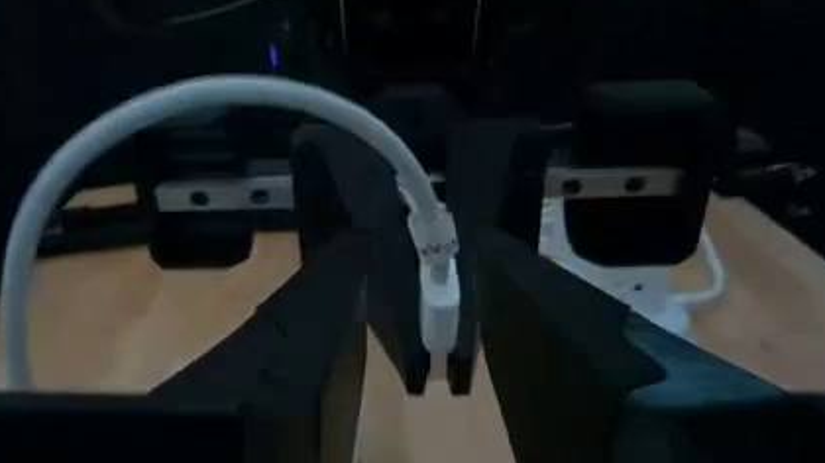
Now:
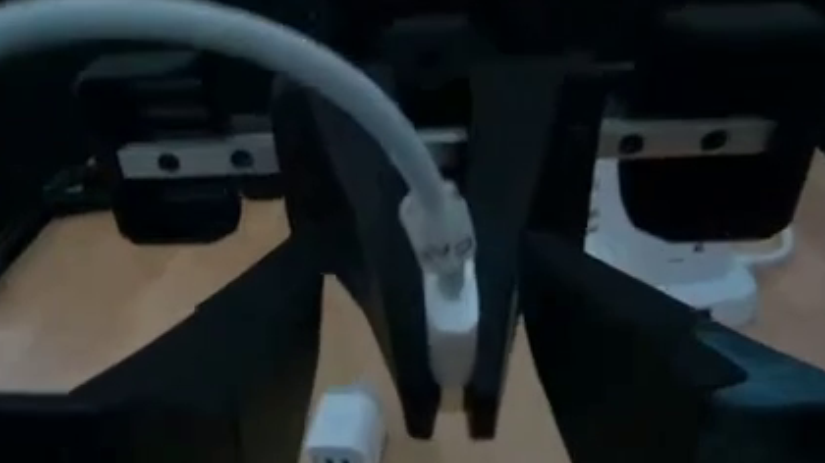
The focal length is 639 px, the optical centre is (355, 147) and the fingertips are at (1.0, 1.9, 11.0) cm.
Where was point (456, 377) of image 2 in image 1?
[443, 345]
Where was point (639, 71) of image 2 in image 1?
[576, 130]
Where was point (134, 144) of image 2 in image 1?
[170, 182]
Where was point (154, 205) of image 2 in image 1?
[182, 235]
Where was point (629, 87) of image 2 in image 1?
[571, 142]
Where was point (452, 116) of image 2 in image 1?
[431, 163]
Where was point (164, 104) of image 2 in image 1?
[198, 150]
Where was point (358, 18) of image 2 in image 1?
[358, 84]
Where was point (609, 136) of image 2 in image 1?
[554, 180]
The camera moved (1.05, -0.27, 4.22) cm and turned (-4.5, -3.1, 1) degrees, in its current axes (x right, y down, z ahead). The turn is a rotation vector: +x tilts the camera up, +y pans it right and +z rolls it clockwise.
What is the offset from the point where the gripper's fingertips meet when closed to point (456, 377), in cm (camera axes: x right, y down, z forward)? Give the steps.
In image 1: (443, 345)
Lens distortion: small
Without the rotation = (443, 345) rotated by (4.5, 3.1, -1) degrees = (479, 291)
Shift in y = 291 - 377 = -86 px
Pixels from centre = 291 - 147 = 144 px
Depth = (focal length * move down - pixels from centre * move ahead) / shift = (639 * (-0.27) - 144 * 4.22) / (-86) = (-172.53 - 607.68) / (-86) = -780.21 / (-86) = 9.1 cm
Right of the camera = (x - centre x) * depth / focal length = (456 - 355) * 9.1 / 639 = 1.4 cm
Down from the camera = (y - centre y) * depth / focal length = (377 - 147) * 9.1 / 639 = 3.3 cm
From the fingertips = (right, down, depth) - fingertips = (1.4, 3.3, 9.1) - (1.0, 1.9, 11.0) = (0.4, 1.4, -1.9) cm
Between the fingers? yes
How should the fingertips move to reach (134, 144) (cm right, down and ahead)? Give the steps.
In image 1: (170, 182)
Lens distortion: small
Without the rotation = (170, 182) rotated by (4.5, 3.1, -1) degrees = (207, 135)
Shift in x = 207 - 134 = 73 px
Pixels from centre = 207 - 355 = -148 px
Depth = (focal length * move right - pixels from centre * move ahead) / shift = (639 * 1.05 - (-148) * 4.22) / 73 = (670.95 - (-624.56)) / 73 = 1295.51 / 73 = 17.7 cm
Right of the camera = (x - centre x) * depth / focal length = (134 - 355) * 17.7 / 639 = -6.1 cm
Down from the camera = (y - centre y) * depth / focal length = (144 - 147) * 17.7 / 639 = -0.1 cm
From the fingertips = (right, down, depth) - fingertips = (-6.1, -0.1, 17.7) - (1.0, 1.9, 11.0) = (-7.1, -2.0, 6.7) cm
Between the fingers? no
